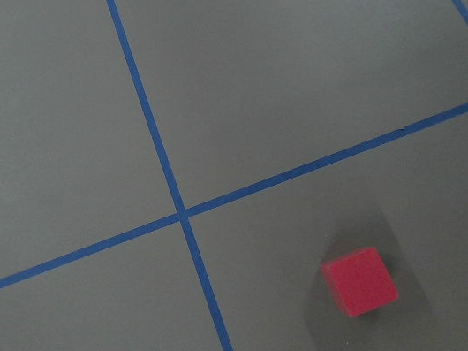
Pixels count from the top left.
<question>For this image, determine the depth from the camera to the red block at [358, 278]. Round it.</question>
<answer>38cm from the camera.</answer>
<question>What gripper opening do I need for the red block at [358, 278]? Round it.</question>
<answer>Probably around 5cm.</answer>
